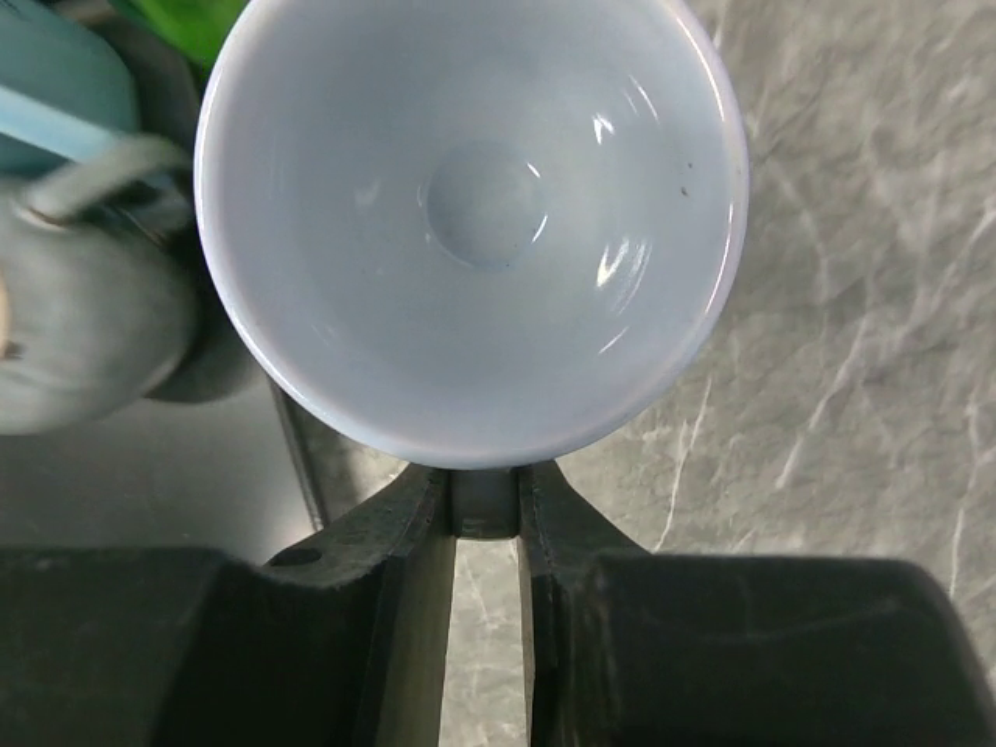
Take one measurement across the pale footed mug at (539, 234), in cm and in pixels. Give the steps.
Real span ≈ 8.8 cm
Opposite edges: (201, 234), (743, 234)
Span in pixels = 743 - 201 = 542 px
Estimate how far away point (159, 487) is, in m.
0.294
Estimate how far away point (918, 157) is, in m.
0.248
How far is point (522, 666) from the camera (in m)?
0.289
